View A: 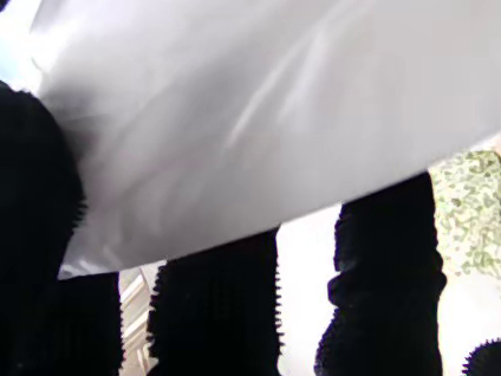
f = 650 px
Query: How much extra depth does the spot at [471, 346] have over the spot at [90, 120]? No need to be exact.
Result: 23 in
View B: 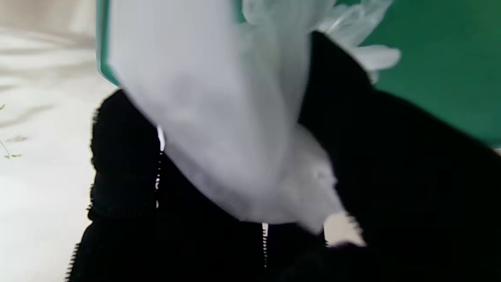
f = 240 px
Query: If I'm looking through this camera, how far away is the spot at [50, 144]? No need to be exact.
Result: 11 in
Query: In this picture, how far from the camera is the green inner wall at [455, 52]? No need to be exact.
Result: 5 in
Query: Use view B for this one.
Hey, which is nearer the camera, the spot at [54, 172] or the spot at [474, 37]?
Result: the spot at [474, 37]
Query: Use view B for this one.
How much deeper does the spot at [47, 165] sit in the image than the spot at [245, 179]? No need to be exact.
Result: 7 in
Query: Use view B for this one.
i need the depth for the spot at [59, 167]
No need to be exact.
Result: 12 in
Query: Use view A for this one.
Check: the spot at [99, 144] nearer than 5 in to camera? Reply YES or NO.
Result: YES
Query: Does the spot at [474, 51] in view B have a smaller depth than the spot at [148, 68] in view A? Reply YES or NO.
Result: NO
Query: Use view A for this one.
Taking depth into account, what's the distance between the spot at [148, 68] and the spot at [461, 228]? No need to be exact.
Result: 27 in
